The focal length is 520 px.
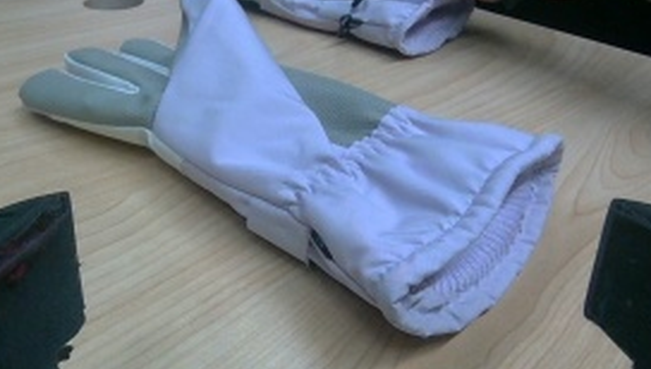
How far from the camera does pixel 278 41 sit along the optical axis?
1.236 ft

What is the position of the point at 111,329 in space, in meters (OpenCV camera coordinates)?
(-0.067, 0.045, 0.155)

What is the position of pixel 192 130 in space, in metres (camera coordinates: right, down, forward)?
(-0.052, -0.021, 0.200)

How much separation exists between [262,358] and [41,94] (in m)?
0.18

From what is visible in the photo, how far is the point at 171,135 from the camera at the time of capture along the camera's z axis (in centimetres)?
20.5

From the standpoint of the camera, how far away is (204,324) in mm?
161

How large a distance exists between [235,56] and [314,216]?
8.8 centimetres

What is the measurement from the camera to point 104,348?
0.15 meters

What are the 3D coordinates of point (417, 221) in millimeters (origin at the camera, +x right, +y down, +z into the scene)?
(28, 11, 161)

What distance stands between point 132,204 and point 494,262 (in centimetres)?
13.9

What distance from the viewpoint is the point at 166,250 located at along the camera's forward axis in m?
0.19

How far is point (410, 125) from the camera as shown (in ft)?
0.66

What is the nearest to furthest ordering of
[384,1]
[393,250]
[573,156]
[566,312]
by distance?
[393,250], [566,312], [573,156], [384,1]

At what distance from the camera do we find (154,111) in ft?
0.73

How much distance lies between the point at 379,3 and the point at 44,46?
23.1 cm

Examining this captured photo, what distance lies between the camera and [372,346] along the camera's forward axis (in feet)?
0.53

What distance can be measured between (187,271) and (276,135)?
59 millimetres

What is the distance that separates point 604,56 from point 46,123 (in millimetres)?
376

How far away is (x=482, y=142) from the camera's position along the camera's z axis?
0.597 ft

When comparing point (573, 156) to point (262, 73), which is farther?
point (573, 156)

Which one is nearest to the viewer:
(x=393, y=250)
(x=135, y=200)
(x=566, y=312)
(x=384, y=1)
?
(x=393, y=250)

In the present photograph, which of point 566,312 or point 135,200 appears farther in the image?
point 135,200

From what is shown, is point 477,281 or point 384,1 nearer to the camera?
point 477,281
